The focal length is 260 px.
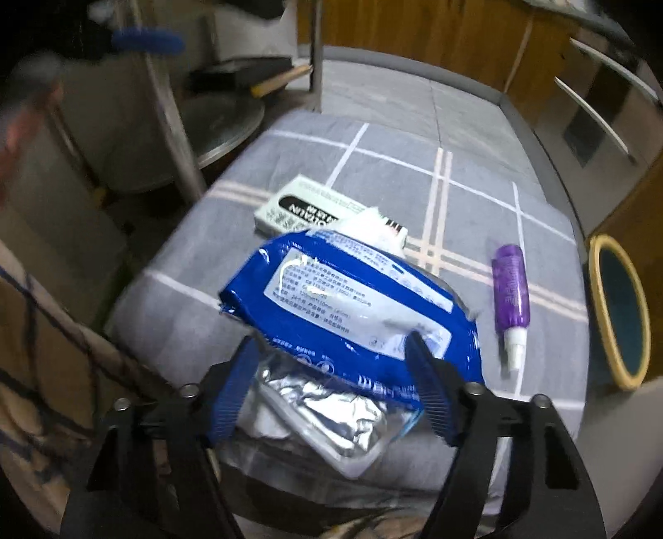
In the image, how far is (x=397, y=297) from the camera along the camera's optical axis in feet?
0.503

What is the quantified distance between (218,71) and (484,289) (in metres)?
0.674

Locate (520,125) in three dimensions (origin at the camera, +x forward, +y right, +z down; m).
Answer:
(0.804, 0.884, -0.699)

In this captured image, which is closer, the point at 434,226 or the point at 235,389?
the point at 235,389

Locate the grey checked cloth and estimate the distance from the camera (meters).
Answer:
(476,199), 0.279 meters

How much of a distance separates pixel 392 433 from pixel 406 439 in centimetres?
5.8

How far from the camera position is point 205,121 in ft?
1.076

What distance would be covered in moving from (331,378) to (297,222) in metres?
0.137

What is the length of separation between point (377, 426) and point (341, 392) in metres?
0.028

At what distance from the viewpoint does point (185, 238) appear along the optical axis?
0.747ft

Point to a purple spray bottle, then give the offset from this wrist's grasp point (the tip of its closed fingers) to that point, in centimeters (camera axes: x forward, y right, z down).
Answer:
(512,290), offset (6.6, 16.6, -2.1)

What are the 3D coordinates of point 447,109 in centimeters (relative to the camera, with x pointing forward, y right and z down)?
(86.3, 50.2, -72.0)

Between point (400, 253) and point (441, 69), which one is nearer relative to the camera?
point (400, 253)

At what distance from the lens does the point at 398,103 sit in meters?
0.830

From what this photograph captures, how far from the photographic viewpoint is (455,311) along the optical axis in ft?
0.553

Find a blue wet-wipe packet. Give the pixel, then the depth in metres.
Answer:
(352,299), 0.144 metres

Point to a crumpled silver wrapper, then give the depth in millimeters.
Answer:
(324, 410), 125 millimeters

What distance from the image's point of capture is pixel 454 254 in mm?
240

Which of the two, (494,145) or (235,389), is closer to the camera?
(235,389)

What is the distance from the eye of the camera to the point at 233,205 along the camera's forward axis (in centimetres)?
24.9

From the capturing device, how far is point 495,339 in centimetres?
19.9
